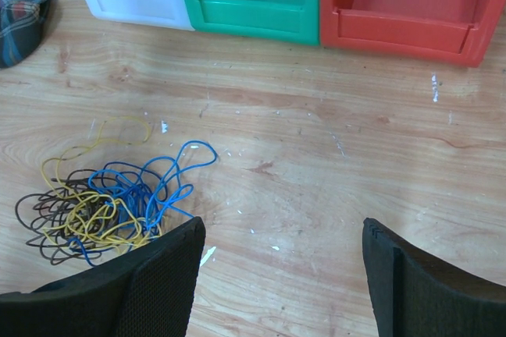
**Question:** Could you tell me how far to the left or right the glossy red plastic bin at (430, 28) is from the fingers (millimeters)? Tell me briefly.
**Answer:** 98 millimetres right, approximately.

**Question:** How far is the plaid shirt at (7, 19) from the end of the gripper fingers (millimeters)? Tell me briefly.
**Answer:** The gap is 448 millimetres.

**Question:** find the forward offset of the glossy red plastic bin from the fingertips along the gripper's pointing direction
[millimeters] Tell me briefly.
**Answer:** Approximately 151 millimetres.

